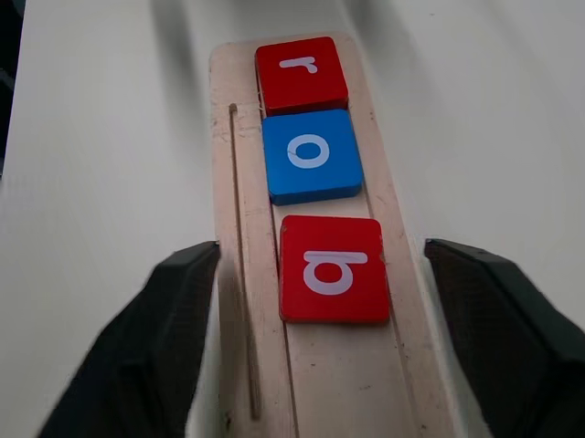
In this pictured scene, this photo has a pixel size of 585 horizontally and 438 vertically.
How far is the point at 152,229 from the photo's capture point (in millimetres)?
114

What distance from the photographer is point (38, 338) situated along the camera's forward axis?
0.103 m

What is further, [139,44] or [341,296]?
[139,44]

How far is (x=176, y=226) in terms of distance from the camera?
11.4cm

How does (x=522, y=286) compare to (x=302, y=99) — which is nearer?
(x=522, y=286)

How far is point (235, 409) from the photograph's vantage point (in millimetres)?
90

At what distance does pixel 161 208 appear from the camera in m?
0.116

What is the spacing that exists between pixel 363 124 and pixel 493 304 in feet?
0.226

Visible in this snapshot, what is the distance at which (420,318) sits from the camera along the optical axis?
9.7 centimetres

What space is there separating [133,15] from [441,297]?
0.159 meters

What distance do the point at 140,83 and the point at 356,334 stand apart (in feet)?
0.386

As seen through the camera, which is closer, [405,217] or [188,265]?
[188,265]

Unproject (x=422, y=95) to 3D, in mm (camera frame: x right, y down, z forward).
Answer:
(48, -44, 128)

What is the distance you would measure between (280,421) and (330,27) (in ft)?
0.447

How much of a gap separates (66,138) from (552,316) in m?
0.150

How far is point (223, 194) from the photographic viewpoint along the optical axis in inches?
4.38

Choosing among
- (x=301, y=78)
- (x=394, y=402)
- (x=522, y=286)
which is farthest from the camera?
(x=301, y=78)

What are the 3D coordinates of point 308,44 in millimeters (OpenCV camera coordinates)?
(7, -61, 125)

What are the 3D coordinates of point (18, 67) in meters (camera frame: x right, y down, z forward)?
(-0.109, -0.061, 0.144)

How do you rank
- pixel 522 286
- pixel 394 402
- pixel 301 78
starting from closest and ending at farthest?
pixel 522 286 → pixel 394 402 → pixel 301 78

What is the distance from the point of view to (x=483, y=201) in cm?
11.3

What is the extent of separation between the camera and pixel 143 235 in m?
0.113

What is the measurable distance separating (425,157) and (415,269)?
3.9 centimetres
